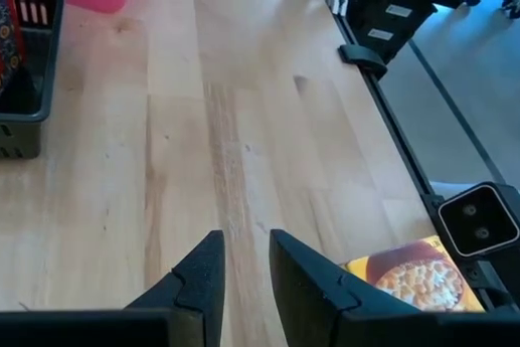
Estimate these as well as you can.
Question: Would moving right or moving left take the gripper away from the yellow box at (411,271)?
Answer: Left

Question: Moving 40 mm along the pointing direction, do the gripper's fingertips undershoot the yellow box at (411,271)?
Answer: Yes

